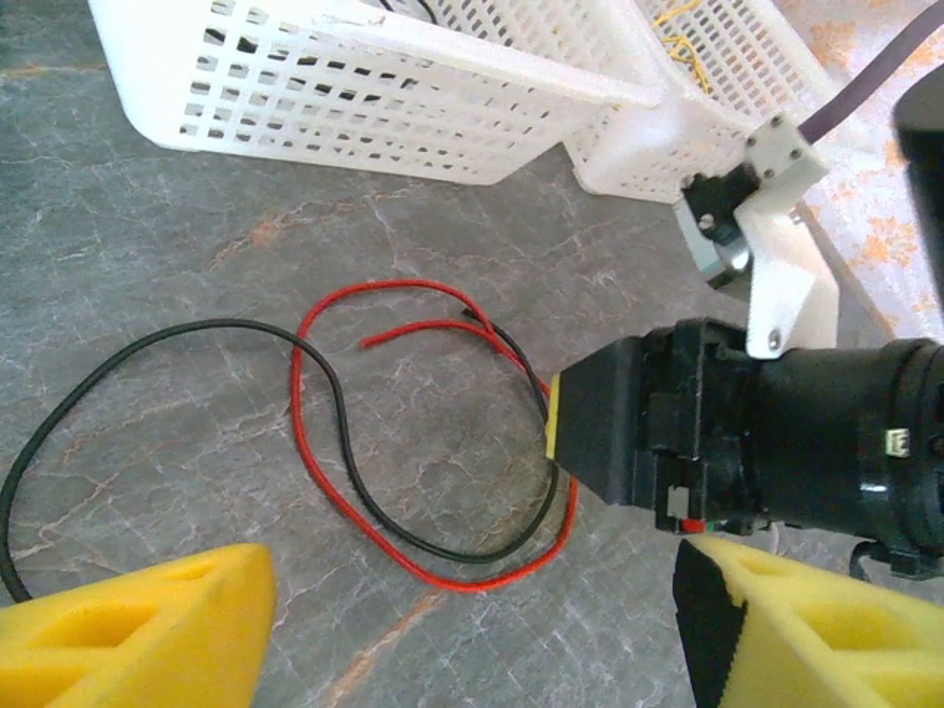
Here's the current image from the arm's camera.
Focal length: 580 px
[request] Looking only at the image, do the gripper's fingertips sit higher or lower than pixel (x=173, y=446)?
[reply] lower
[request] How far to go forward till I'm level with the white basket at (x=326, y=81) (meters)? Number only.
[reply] 0.169
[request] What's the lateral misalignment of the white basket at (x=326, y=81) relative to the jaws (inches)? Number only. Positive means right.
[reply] -2.2
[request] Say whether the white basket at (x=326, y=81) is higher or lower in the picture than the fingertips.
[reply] higher
